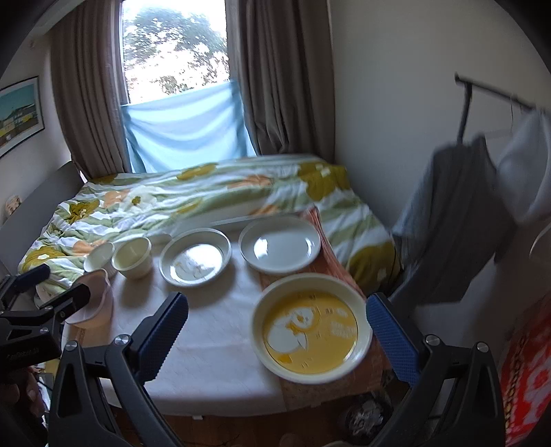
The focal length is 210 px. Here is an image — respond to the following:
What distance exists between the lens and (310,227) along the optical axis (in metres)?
0.516

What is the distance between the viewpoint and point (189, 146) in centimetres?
151.2

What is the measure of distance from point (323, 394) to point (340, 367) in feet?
0.179

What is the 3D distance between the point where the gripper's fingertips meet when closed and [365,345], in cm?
25.3

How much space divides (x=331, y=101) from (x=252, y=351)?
155.8 cm

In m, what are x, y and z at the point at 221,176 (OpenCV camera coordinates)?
(-0.317, -0.345, 1.197)

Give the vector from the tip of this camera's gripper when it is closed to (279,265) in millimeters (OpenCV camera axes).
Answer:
(7, 33, 342)

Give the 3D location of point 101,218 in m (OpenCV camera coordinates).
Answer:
(-1.057, -0.097, 0.964)

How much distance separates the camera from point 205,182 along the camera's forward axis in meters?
1.181

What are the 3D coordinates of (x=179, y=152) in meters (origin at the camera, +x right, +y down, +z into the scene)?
(-0.783, -0.675, 1.521)

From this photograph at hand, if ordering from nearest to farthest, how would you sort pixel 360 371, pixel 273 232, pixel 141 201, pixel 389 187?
pixel 360 371 < pixel 273 232 < pixel 389 187 < pixel 141 201

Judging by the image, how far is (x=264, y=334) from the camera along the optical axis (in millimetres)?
322

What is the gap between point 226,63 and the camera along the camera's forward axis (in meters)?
1.190

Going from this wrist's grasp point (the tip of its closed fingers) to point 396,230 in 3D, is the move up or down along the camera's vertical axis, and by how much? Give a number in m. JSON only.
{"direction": "up", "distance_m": 0.043}

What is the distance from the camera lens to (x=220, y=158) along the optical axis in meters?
1.632

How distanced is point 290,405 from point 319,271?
275mm

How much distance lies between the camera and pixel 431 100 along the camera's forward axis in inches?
20.04

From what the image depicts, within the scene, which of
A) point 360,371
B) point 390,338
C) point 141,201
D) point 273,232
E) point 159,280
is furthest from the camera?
point 141,201

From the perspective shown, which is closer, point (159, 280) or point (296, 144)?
point (159, 280)

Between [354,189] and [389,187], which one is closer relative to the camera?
[389,187]

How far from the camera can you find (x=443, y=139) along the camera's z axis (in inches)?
20.79

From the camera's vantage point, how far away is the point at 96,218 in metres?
0.948

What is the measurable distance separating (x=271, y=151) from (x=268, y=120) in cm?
26.9

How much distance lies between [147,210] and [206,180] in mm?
394

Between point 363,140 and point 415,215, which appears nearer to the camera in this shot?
point 415,215

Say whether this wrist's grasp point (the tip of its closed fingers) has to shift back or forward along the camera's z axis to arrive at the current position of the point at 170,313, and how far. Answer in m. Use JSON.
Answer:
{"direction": "back", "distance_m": 0.038}

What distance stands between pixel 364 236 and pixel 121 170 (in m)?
1.818
